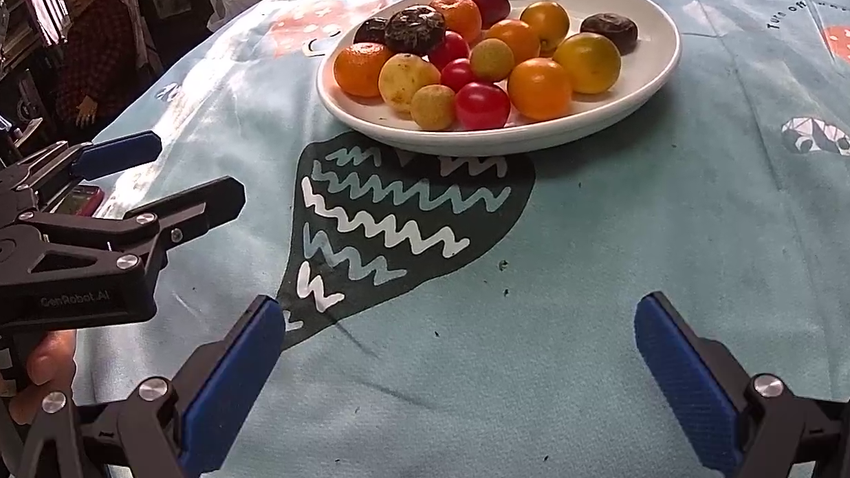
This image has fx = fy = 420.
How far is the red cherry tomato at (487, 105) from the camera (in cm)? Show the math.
Real span ≈ 3.0 cm
Edge pixels: (455, 105), (510, 105)
Span in the image = 510 - 455 = 55 px
Distance from the camera = focal length × real span / span in the image = 420 × 3.0 / 55 = 22.9 cm
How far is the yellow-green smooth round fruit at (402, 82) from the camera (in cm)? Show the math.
Real span ≈ 3.5 cm
Edge pixels: (384, 101), (424, 59)
Span in the image = √((424 - 384)² + (101 - 59)²) = 58 px
Distance from the camera = focal length × real span / span in the image = 420 × 3.5 / 58 = 25.3 cm
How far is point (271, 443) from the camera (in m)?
0.131
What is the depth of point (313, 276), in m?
0.196
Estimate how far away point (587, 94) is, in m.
0.251
